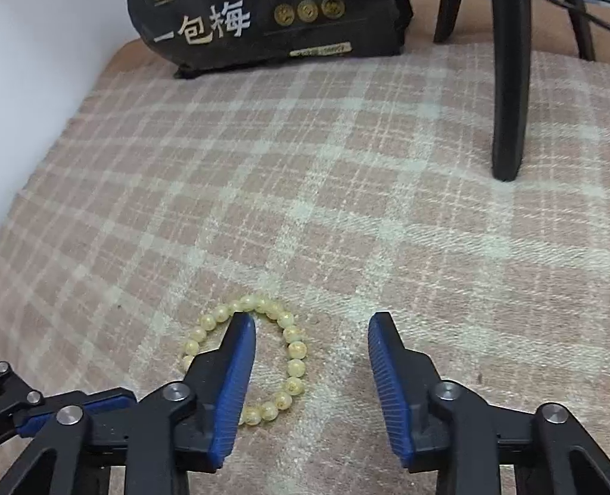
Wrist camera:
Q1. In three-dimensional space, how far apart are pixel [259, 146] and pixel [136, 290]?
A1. 11.4 centimetres.

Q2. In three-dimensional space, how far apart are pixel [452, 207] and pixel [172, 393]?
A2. 13.4 centimetres.

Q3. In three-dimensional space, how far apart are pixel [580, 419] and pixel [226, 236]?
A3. 18.3 centimetres.

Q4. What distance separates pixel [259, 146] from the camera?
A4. 22.0 centimetres.

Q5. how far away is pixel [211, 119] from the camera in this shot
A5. 25.7 centimetres.

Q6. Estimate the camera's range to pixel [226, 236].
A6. 19.1 centimetres.

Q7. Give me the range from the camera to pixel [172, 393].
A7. 7.8 centimetres.

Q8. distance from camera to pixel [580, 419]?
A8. 9.2 centimetres.

